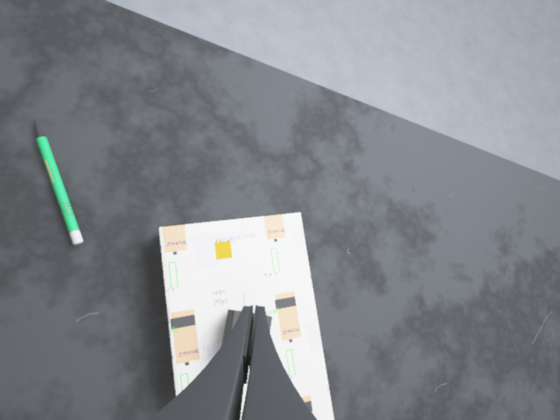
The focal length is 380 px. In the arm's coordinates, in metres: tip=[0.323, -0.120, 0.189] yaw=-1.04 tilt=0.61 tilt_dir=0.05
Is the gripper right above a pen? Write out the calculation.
Pen: pixel (58, 186)
Spot straight below the gripper: (201, 301)
Offset right in the image ≈ -0.121 m
Offset up in the image ≈ 0.093 m
Image right, in the arm's axes = (cos(yaw), sin(yaw)) = (cos(-1.04), sin(-1.04)) = (0.506, -0.862)
Image up, in the arm's axes = (-sin(yaw), cos(yaw)) = (0.862, 0.506)
Move = offset right × image right + offset up × image up = -0.121 × (0.506, -0.862) + 0.093 × (0.862, 0.506) = (0.019, 0.151) m
Goal = tip + move = (0.323, -0.120) + (0.019, 0.151) = (0.342, 0.031) m
Length of the move = √(0.019² + 0.151²) = 0.152 m
Lined up (within 0.02 m)? 0.152 ≥ 0.02, so no
